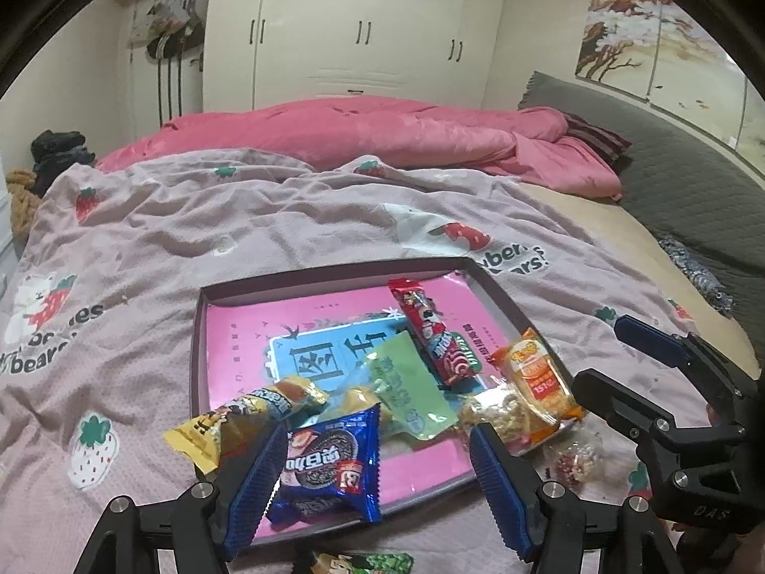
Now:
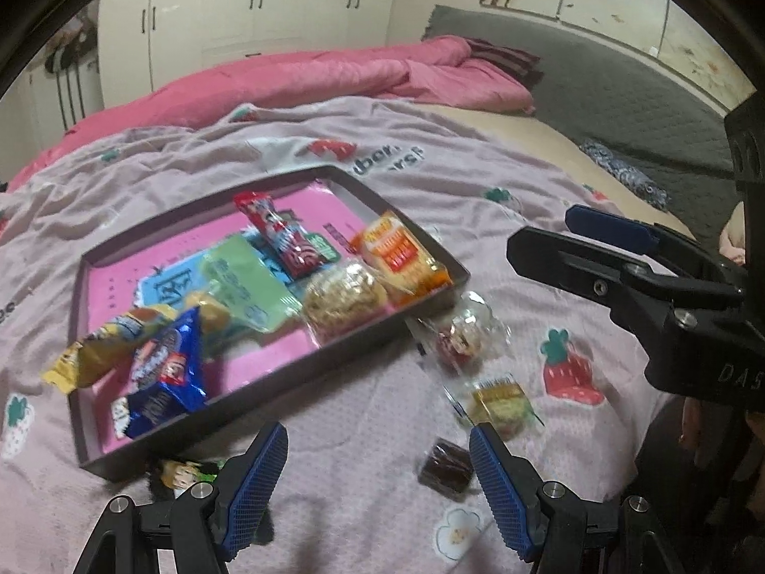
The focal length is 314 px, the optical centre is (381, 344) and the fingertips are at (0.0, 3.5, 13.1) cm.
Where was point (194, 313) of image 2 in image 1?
[367, 417]
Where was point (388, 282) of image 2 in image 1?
[530, 408]
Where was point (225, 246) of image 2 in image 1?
[390, 342]
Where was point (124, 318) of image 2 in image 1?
[271, 393]
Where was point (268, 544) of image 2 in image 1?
out of view
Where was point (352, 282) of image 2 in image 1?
[507, 408]
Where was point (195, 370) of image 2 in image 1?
[370, 478]
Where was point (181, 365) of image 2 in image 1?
[359, 473]
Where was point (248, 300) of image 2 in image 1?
[408, 404]
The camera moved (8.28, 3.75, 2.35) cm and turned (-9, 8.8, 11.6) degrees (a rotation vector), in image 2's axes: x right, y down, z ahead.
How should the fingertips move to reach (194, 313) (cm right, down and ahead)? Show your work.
Match in image 1: (367, 417)
Lens distortion: too large to triangulate
Depth by eye ≈ 16.5 cm
Right of the camera ≈ -11.3 cm
Down from the camera ≈ -1.9 cm
Offset = (right, down, depth) − fingertips = (-11.3, -1.9, 16.5) − (0.0, 3.5, 13.1) = (-11.3, -5.4, 3.4) cm
Is that point where the fingertips would close? no
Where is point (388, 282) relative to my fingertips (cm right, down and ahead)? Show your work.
Match in image 1: (530, 408)
Lens distortion: too large to triangulate
Depth by eye ≈ 22.5 cm
Right of the camera = (x − centre x) × depth ÷ focal length = (388 − 381) × 22.5 ÷ 314 = 0.5 cm
Down from the camera = (y − centre y) × depth ÷ focal length = (282 − 344) × 22.5 ÷ 314 = -4.4 cm
Offset = (right, down, depth) − fingertips = (0.5, -4.4, 22.5) − (0.0, 3.5, 13.1) = (0.5, -7.9, 9.4) cm
Is that point where the fingertips would close? no
